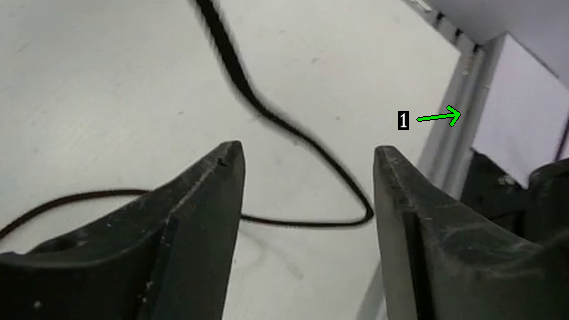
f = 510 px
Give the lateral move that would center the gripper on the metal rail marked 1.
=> right by 0.143 metres
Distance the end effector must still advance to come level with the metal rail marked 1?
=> 0.243 metres
